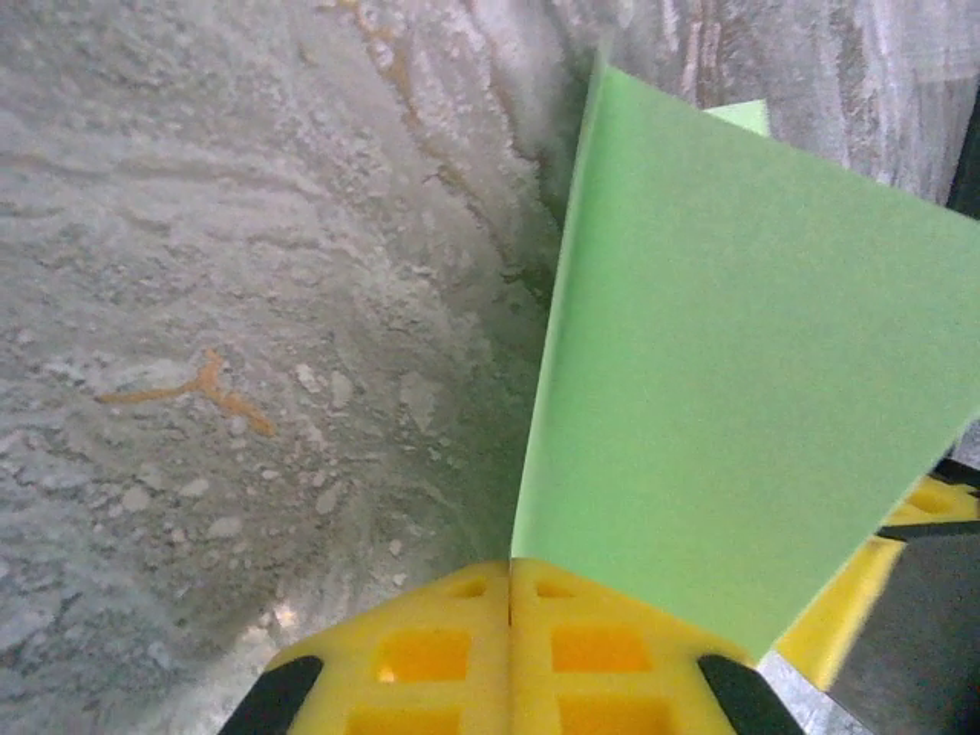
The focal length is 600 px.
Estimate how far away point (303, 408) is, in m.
0.085
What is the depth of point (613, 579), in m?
0.117
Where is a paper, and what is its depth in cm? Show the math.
Position in the image: (760, 368)
Opposite edges: (553, 307), (930, 464)
Apparent size = √((930 - 553)² + (464 - 307)²) = 408 px
Real size ≈ 7.3 cm
Depth = focal length · real size / apparent size = 600 · 7.3 / 408 = 10.7 cm
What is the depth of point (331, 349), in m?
0.086
